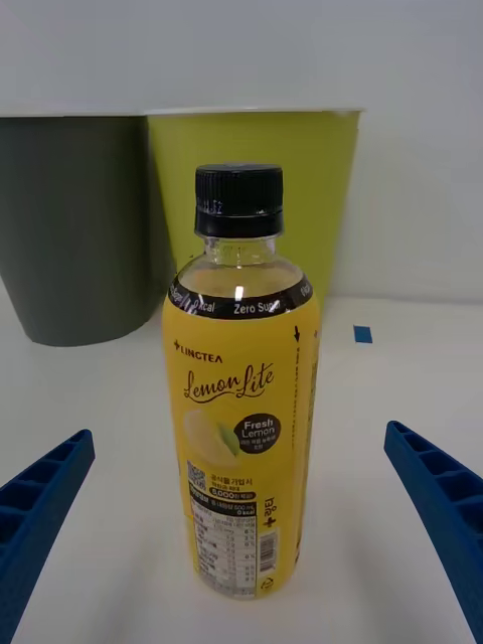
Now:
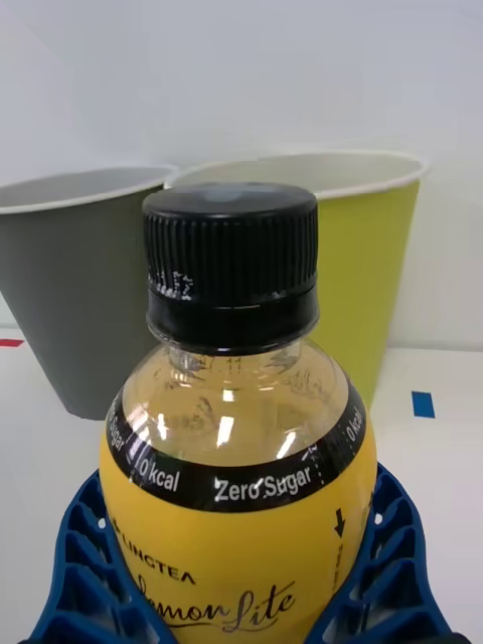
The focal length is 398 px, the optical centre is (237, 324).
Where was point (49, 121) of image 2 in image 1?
[26, 69]
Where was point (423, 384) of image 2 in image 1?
[363, 321]
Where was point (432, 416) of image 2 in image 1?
[370, 342]
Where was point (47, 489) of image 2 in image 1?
[18, 397]
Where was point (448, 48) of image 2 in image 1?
[382, 28]
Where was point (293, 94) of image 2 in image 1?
[255, 58]
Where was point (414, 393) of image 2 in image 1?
[355, 327]
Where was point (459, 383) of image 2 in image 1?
[393, 321]
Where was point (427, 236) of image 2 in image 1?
[367, 193]
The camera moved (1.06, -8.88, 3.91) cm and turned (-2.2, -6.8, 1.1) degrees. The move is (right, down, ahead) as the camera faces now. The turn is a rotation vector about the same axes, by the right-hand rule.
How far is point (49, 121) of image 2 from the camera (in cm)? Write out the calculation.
Same point in image 1: (26, 69)
Lens distortion: too large to triangulate
Estimated depth ~ 45.0 cm
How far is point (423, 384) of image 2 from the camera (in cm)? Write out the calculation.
Same point in image 1: (363, 321)
Lens distortion: small
Corrected for the turn = (363, 321) rotated by (2.2, 6.8, -1.1) degrees = (417, 302)
Parallax in y = 302 - 384 = -82 px
Pixels from centre = 302 - 324 = -22 px
Depth = (focal length * move down - pixels from centre * move ahead) / parallax = (398 * (-8.88) - (-22) * 3.91) / (-82) = (-3534.24 - (-86.02)) / (-82) = -3448.22 / (-82) = 42.1 cm
